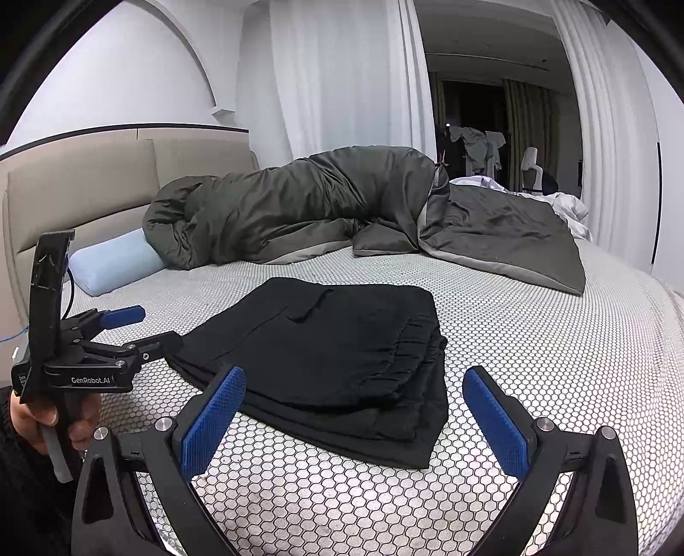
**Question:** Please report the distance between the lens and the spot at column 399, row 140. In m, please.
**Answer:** about 1.771 m

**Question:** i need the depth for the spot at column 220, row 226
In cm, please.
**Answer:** about 74.7 cm

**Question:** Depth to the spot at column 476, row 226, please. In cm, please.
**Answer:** about 75.9 cm

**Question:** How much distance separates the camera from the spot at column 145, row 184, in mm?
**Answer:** about 975 mm

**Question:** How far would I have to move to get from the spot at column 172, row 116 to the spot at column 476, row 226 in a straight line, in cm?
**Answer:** about 195.3 cm

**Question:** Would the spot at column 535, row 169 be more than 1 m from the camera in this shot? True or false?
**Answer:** true

